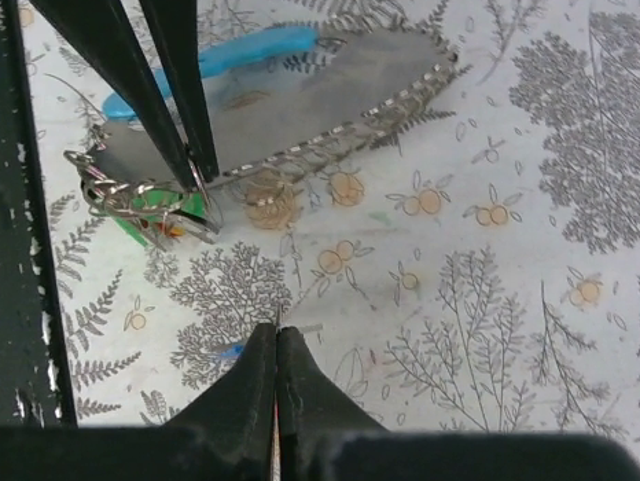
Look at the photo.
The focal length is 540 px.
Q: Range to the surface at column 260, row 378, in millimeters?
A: about 100 mm
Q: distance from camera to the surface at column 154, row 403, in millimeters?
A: about 257 mm
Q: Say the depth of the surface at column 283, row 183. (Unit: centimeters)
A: about 27.5 cm
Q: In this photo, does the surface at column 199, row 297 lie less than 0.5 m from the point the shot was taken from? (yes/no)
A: yes
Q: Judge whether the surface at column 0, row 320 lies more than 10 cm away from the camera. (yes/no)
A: yes
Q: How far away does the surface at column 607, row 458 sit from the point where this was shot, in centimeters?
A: about 3.4 cm
